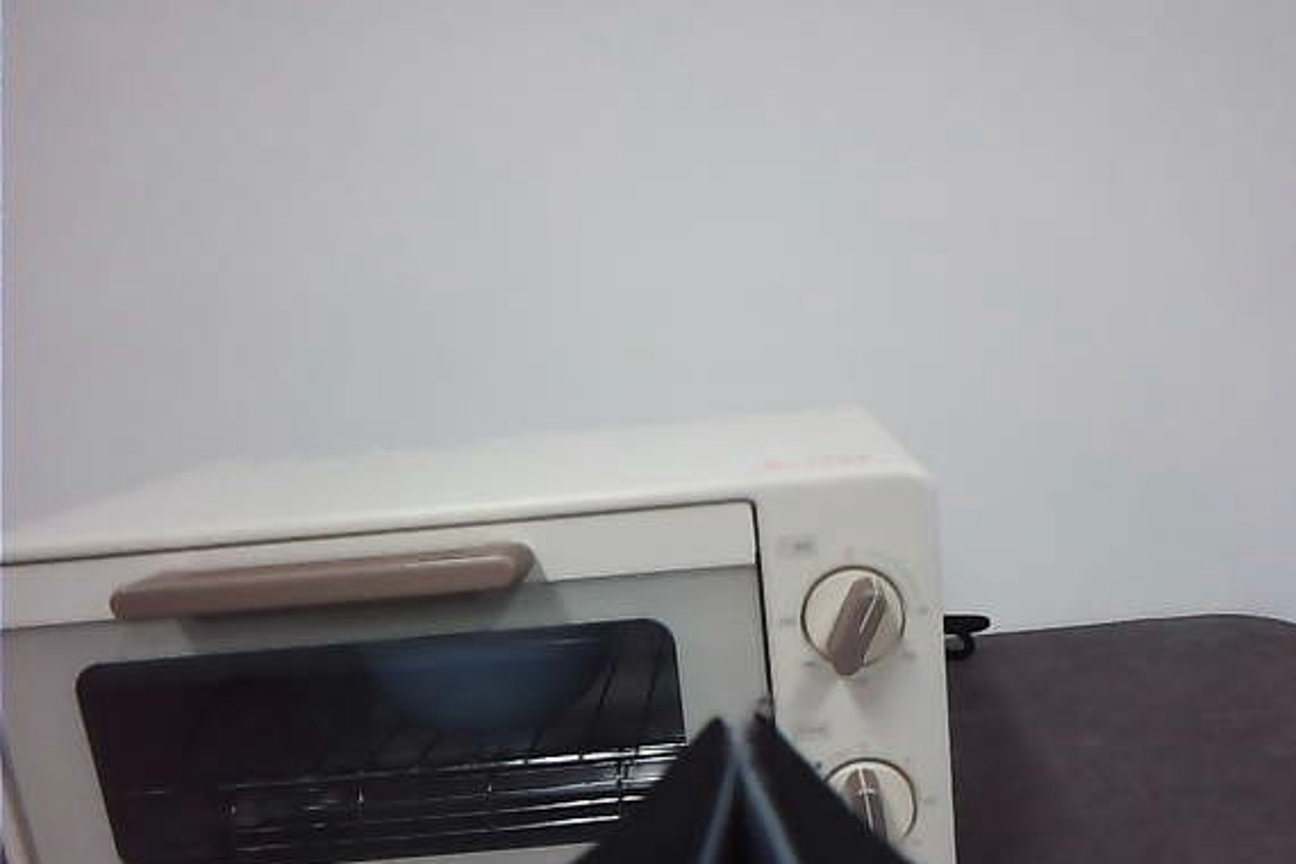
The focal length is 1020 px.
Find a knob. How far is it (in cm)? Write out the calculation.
Pixel: (851, 608)
Edge pixels: (817, 649), (891, 582)
Apparent span = sqrt((891 - 817)**2 + (649 - 582)**2) = 100 px
Physical span ~ 3.6 cm
Distance = focal length * physical span / apparent span = 1020 * 3.6 / 100 = 36.7 cm
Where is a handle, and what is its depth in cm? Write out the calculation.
Pixel: (496, 567)
Edge pixels: (111, 600), (530, 565)
Apparent span = sqrt((530 - 111)**2 + (600 - 565)**2) = 420 px
Physical span ~ 13.5 cm
Distance = focal length * physical span / apparent span = 1020 * 13.5 / 420 = 32.8 cm
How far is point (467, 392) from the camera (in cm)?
74.3
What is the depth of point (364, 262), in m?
0.716
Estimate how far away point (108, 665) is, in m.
0.370
